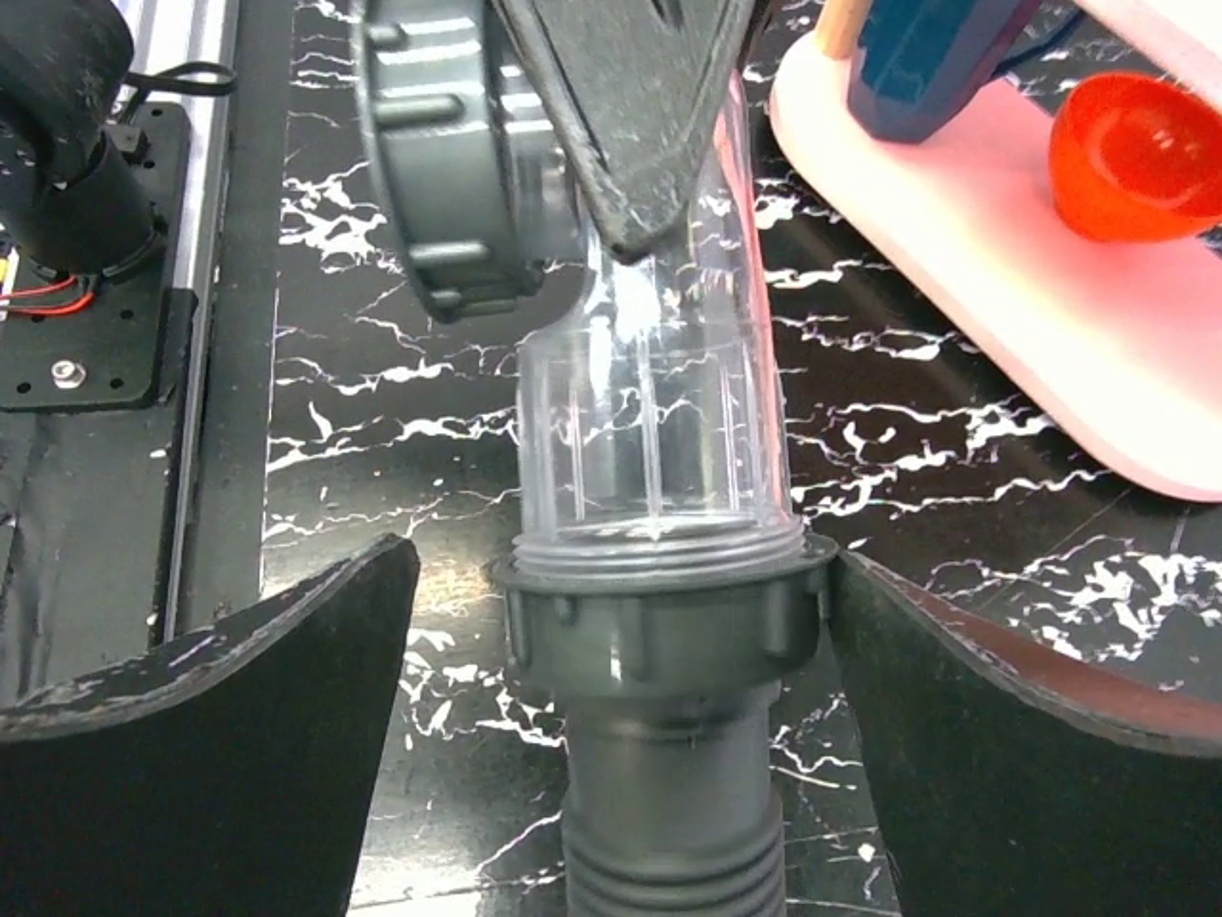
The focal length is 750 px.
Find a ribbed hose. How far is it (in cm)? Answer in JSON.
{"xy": [673, 822], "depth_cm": 13.0}
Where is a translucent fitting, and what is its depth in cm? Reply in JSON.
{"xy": [652, 428], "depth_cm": 12.7}
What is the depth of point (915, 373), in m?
0.434
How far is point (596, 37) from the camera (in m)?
0.119
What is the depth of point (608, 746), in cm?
13.2
